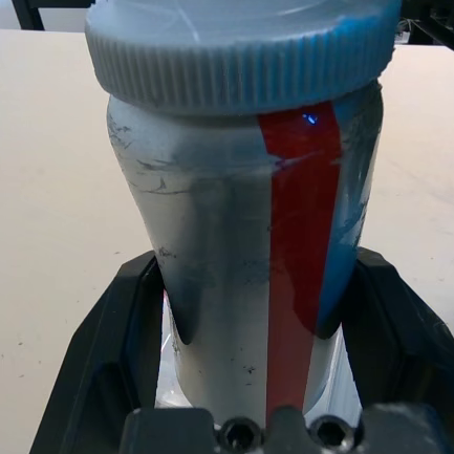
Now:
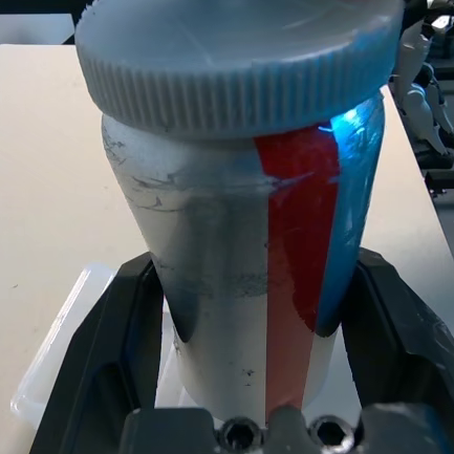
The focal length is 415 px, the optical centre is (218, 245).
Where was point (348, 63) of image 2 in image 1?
on the gripper
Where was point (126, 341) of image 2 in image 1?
on the gripper
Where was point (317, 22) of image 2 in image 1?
on the gripper
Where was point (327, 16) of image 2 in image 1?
on the gripper
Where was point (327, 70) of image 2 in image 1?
on the gripper
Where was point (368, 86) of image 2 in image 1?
on the gripper
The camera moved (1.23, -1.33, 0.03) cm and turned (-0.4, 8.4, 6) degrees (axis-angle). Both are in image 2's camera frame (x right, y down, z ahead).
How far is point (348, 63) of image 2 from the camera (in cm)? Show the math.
Same point in image 1: it moves with the camera, so can't triangulate
Depth ≈ 6.2 cm
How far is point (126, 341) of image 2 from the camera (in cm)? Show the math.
Same point in image 1: it moves with the camera, so can't triangulate
Depth ≈ 9.4 cm
